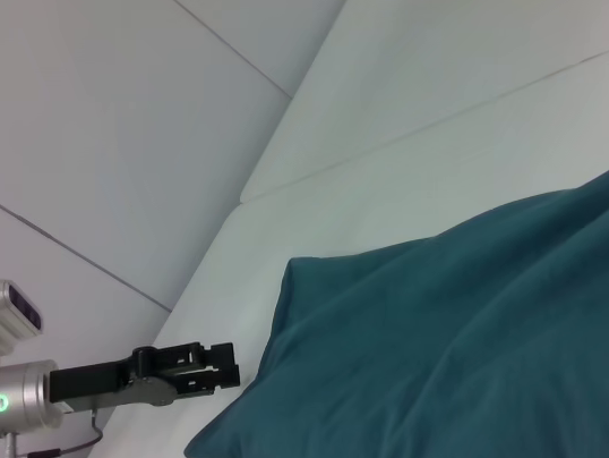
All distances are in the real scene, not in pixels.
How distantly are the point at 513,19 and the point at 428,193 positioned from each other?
194 mm

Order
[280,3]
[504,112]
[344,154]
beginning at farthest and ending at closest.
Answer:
[280,3]
[344,154]
[504,112]

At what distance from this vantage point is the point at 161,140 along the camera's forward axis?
1.012 metres

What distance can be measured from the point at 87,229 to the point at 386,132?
46.3 cm

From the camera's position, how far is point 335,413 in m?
0.468

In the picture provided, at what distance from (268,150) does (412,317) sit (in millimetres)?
620

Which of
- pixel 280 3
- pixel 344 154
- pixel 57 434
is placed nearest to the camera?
pixel 344 154

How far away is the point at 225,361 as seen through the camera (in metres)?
0.608

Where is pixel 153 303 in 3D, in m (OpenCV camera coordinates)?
(-0.219, 0.107, 1.000)

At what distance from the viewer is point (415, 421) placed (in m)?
0.388

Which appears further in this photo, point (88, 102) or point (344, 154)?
point (88, 102)

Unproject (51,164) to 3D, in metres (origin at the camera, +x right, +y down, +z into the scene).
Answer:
(-0.339, -0.086, 0.935)

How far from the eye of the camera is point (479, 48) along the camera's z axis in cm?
64.9

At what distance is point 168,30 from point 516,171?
0.695m

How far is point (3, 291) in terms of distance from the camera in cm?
58.5

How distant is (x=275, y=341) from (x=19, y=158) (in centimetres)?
50.0

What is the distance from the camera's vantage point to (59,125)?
94.1 centimetres

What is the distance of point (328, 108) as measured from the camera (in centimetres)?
92.7

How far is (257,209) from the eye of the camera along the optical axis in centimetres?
92.8

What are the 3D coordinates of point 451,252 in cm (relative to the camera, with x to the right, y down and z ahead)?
(10.3, 1.6, 48.0)

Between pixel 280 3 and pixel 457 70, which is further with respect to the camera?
pixel 280 3

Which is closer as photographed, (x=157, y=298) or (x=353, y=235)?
(x=353, y=235)

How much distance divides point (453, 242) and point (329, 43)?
709mm
